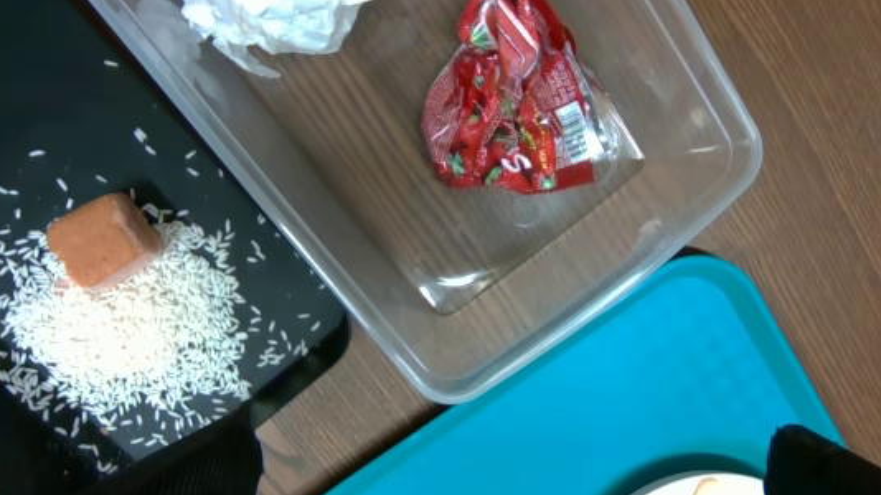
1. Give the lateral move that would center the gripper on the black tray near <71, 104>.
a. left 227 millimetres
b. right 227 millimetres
a. left 227 millimetres
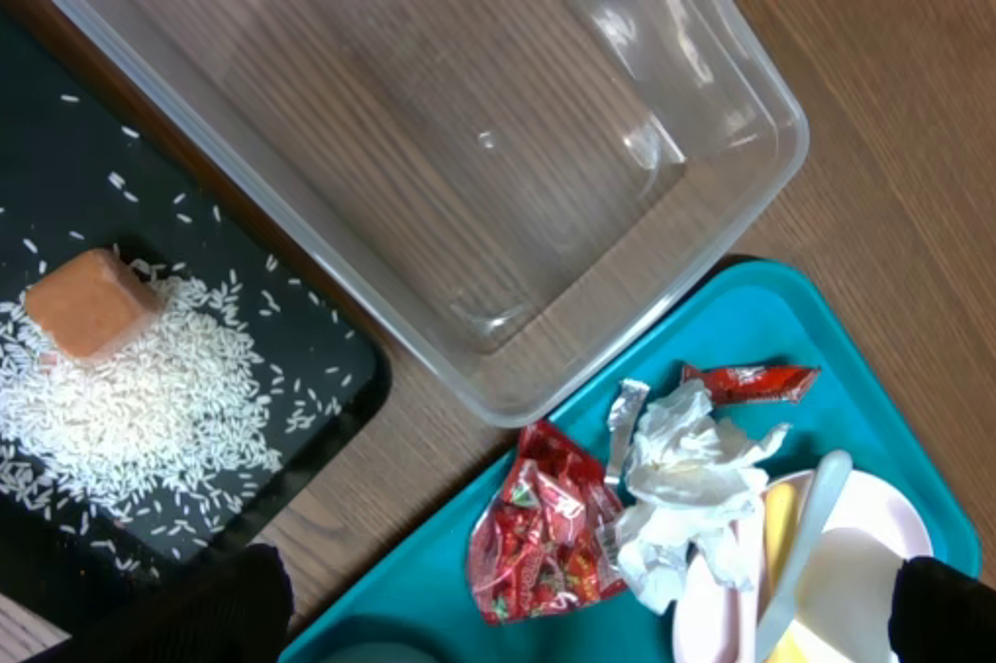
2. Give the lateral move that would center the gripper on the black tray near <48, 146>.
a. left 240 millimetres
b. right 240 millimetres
a. left 240 millimetres
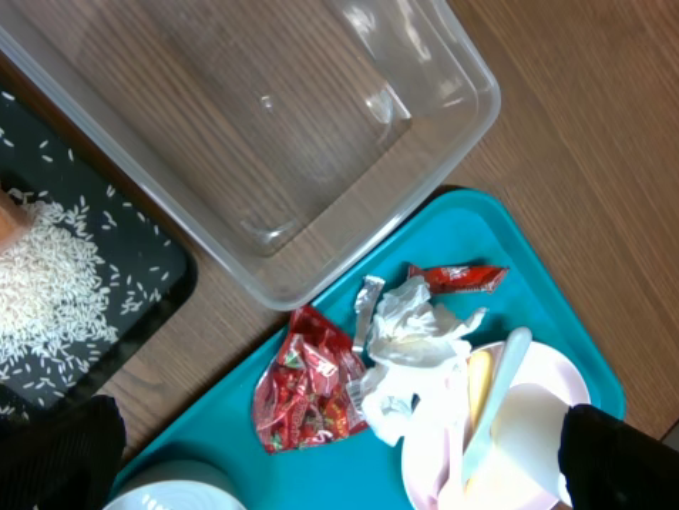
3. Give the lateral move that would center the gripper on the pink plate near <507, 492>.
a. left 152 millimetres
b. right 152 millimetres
b. right 152 millimetres
